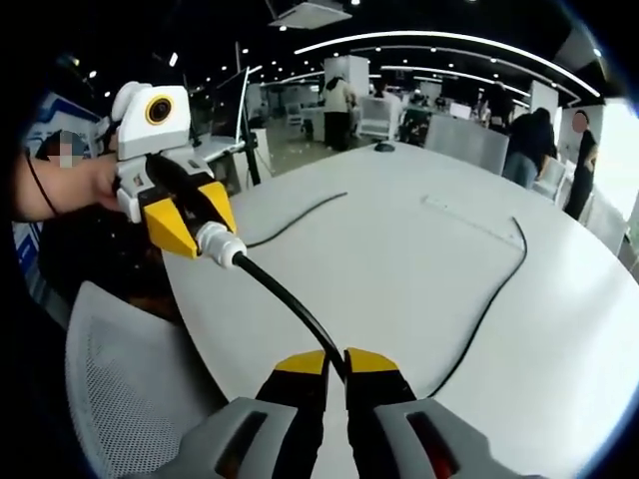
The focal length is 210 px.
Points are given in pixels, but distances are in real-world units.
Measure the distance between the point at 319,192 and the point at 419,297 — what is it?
1.287ft

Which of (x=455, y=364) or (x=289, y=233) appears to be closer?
(x=455, y=364)

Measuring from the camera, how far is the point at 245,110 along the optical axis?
0.576 metres

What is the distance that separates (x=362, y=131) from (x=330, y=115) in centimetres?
104.2

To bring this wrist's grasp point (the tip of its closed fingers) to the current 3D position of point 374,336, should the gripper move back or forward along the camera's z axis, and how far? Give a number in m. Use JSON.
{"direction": "forward", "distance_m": 0.125}

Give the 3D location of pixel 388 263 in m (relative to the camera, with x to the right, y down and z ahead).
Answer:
(0.101, 0.026, 0.349)

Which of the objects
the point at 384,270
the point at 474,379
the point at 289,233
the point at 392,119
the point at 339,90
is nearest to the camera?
the point at 474,379

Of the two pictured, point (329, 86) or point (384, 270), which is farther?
point (329, 86)

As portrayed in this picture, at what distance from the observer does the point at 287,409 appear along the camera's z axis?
52mm

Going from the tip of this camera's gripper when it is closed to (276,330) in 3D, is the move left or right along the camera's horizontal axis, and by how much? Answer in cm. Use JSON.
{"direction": "left", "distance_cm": 7.6}

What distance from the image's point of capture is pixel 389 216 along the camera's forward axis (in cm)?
46.1

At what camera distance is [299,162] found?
306.9 centimetres

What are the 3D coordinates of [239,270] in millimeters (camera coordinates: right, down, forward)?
(-161, 40, 352)

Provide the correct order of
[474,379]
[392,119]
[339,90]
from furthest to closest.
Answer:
[339,90], [392,119], [474,379]

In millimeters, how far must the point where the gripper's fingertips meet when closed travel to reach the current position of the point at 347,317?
155

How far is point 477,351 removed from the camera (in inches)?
8.23

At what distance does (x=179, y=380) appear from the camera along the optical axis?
19.8 centimetres

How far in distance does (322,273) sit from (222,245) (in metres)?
0.241

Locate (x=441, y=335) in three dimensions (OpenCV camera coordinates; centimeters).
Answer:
(15.1, 11.8, 23.9)

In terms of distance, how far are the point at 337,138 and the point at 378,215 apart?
3.413m

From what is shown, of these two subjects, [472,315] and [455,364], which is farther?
[472,315]

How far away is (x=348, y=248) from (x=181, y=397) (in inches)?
14.57

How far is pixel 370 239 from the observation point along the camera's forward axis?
0.401 metres

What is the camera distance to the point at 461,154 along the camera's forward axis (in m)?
0.858

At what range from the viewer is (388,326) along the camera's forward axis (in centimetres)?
26.0

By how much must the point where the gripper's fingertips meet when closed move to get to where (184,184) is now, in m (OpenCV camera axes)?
(-0.118, -0.113, 0.007)

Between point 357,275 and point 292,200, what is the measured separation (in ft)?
0.995
